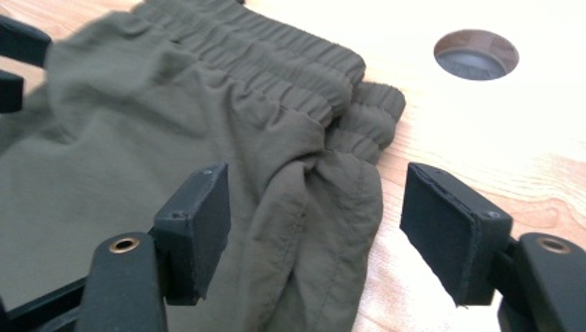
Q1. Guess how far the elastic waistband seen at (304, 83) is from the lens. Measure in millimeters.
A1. Close to 164 mm.

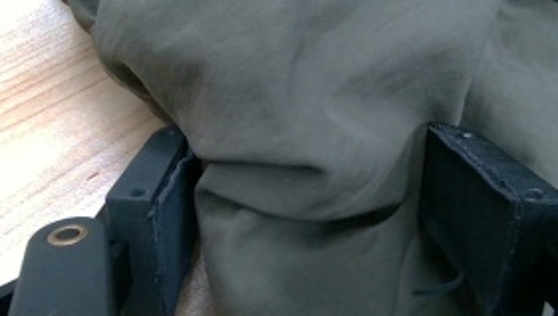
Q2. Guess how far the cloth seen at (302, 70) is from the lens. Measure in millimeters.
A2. Close to 85 mm.

